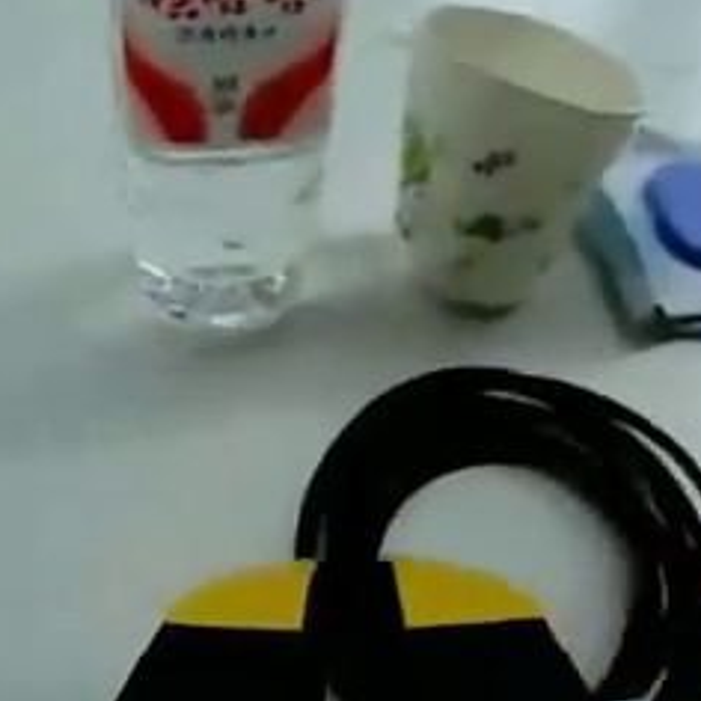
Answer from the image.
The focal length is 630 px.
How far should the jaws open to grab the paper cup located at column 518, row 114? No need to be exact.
6 cm
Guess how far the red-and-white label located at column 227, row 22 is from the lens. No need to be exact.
11 cm
